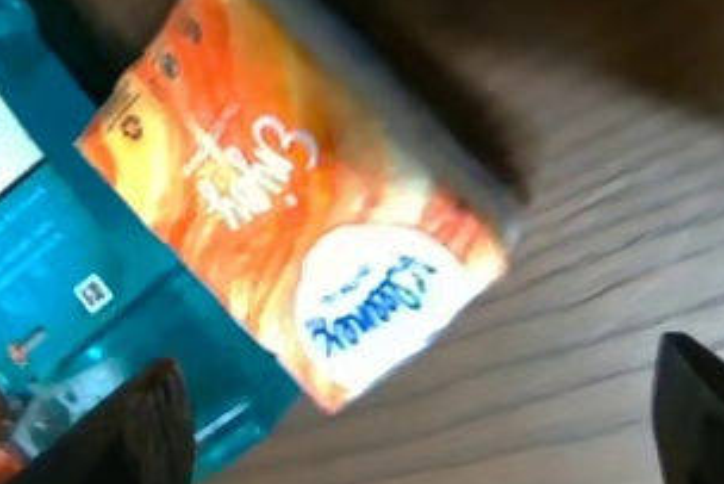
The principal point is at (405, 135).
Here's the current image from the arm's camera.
how far is the orange packet from the camera along each axis (x right, y down, z forward)? give three numbers in mm.
(-17, 13, 130)
